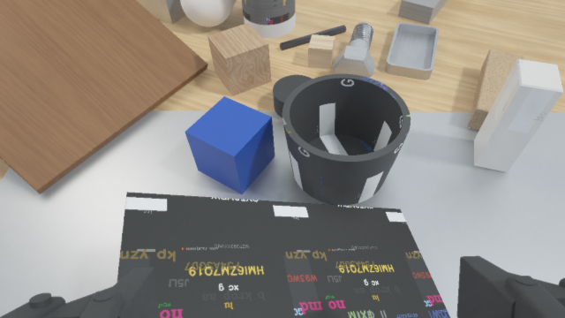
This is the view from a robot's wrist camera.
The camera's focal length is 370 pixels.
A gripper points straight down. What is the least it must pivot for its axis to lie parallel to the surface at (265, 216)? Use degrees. 67 deg
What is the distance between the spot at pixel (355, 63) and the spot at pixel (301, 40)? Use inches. 3 inches
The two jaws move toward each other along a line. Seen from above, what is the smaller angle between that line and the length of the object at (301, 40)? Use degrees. 22 deg
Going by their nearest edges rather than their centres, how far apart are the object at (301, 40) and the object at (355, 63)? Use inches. 1 inch
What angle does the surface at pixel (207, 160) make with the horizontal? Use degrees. 90 deg
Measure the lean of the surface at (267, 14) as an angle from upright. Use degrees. 0 deg
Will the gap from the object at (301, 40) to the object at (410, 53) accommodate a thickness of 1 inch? yes
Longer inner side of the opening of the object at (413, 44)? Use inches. 3 inches
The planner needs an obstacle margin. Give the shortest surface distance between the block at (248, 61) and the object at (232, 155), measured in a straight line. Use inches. 2 inches
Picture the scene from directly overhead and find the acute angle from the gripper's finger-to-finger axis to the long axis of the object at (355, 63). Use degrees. 72 deg
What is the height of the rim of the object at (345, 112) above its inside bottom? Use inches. 2 inches
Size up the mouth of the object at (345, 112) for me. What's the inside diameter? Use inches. 3 inches
